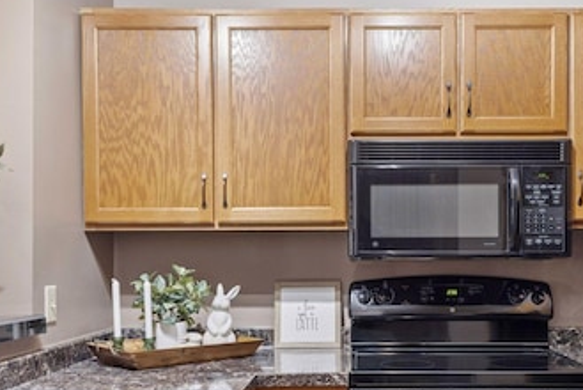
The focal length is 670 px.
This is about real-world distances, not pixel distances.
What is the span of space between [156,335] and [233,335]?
0.28m

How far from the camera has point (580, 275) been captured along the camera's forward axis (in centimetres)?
255

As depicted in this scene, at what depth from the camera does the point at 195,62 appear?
2450mm

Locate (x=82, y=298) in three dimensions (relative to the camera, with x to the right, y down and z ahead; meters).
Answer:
(-0.73, 0.37, 2.39)

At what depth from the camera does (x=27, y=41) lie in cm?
212

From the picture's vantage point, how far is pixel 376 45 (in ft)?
7.88

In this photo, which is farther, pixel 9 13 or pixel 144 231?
pixel 144 231

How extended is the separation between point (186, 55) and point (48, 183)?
2.17ft

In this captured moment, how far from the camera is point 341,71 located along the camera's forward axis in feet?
7.85

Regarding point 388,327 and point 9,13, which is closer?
point 9,13

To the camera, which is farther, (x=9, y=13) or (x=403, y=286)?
(x=403, y=286)

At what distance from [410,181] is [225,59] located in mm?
780

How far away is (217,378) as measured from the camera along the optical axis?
77.3 inches

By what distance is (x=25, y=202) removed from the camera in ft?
6.75

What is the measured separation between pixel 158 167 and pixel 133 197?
14 cm

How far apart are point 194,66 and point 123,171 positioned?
0.44 meters

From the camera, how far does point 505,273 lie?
8.39 feet

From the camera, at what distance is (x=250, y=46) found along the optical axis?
2.44 m

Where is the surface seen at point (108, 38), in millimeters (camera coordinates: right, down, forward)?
(-630, -539, 2474)

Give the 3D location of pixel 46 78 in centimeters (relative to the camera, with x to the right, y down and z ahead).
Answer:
(-75, -35, 220)

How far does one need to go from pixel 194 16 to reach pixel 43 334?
1.19 metres
